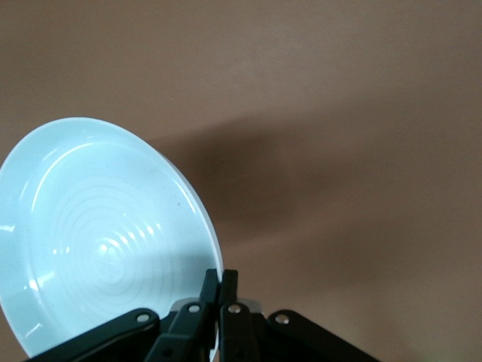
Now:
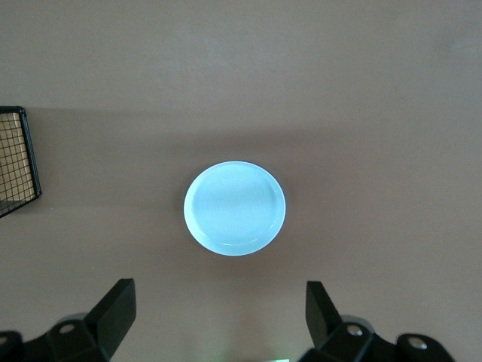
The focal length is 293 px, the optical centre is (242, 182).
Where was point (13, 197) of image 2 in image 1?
hidden
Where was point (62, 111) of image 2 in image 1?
[152, 142]
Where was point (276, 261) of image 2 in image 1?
[403, 250]
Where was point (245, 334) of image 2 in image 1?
[381, 336]
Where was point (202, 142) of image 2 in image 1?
[292, 137]
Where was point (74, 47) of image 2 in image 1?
[151, 78]
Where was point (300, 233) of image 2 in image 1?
[427, 213]
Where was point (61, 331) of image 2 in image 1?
on the gripper
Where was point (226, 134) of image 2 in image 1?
[317, 122]
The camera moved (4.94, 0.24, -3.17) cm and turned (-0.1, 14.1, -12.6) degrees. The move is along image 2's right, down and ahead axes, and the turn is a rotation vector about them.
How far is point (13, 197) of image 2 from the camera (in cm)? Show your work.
In image 1: hidden, so can't triangulate
Estimated depth ≈ 47.8 cm
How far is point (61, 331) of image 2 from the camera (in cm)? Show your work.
In image 1: it moves with the camera, so can't triangulate
Estimated depth ≈ 10.3 cm
